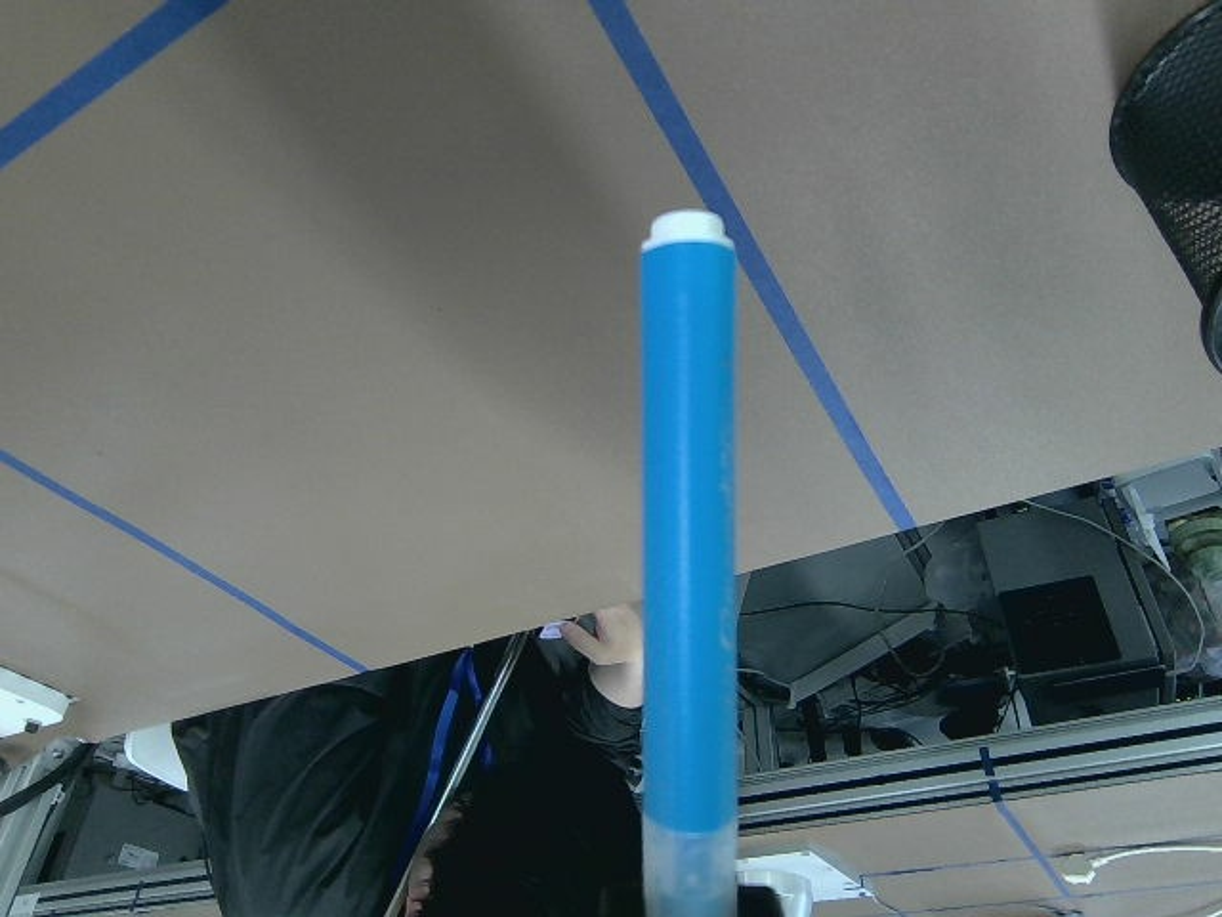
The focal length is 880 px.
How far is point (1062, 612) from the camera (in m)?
1.425
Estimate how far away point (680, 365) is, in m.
0.114
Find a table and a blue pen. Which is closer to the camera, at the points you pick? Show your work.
Table: at (346, 383), depth ≈ 42.3 cm
Blue pen: at (688, 537), depth ≈ 11.6 cm
Comparison: 11.6 < 42.3
Closer to the camera: blue pen
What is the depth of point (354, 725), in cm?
82.3
